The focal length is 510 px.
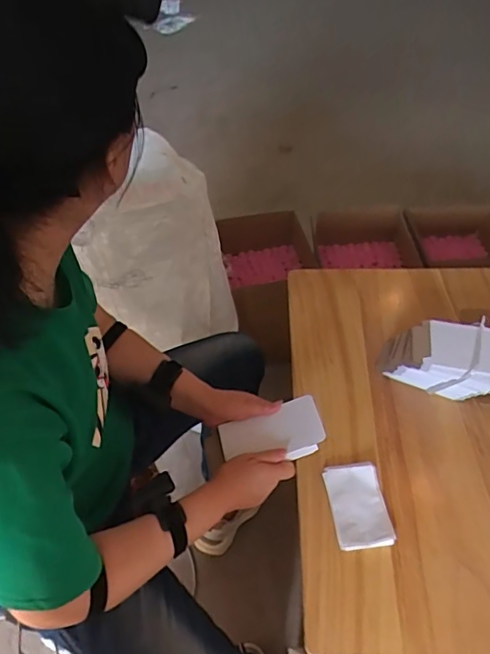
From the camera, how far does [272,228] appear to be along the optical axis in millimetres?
1622

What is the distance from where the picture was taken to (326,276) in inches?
46.09

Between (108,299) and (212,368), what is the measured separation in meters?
0.29

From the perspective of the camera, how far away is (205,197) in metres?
1.02

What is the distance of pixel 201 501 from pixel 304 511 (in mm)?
205

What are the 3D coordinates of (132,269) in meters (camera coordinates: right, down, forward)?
(-0.246, -0.126, 1.122)

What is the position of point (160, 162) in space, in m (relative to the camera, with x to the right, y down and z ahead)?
(-0.207, -0.402, 1.258)

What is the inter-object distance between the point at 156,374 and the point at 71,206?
1.377ft

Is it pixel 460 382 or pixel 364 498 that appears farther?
pixel 460 382

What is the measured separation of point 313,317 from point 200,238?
11.77 inches

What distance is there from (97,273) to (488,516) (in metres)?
0.89

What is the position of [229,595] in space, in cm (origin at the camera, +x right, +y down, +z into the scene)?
(-3.9, 66.7, 127.8)

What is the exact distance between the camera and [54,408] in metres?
0.50

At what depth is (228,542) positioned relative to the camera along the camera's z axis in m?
1.27

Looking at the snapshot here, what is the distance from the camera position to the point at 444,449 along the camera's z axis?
3.137 feet

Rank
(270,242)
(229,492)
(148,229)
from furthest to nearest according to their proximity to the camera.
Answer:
(270,242)
(148,229)
(229,492)

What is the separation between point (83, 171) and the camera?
44.1 cm

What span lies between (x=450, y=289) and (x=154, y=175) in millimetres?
760

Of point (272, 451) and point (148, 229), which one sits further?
point (148, 229)

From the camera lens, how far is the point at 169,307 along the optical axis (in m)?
1.21

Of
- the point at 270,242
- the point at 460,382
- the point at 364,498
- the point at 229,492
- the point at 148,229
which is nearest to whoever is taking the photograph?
the point at 229,492

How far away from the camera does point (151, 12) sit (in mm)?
516
